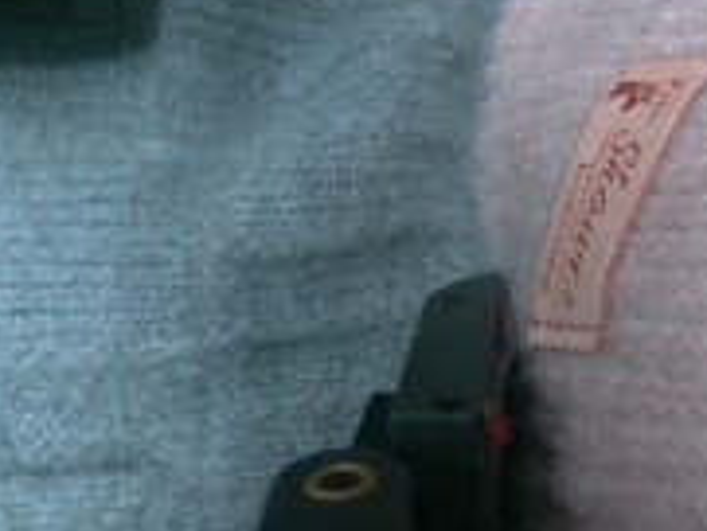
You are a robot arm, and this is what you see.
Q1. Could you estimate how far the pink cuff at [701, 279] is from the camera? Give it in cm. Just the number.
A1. 7.7

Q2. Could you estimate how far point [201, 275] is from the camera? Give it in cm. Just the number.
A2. 12.8

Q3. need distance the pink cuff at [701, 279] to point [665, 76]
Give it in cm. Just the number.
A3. 2.4

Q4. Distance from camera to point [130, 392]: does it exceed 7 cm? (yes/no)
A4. yes

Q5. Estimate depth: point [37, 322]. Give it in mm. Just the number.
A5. 130

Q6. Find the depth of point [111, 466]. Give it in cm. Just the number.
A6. 12.1

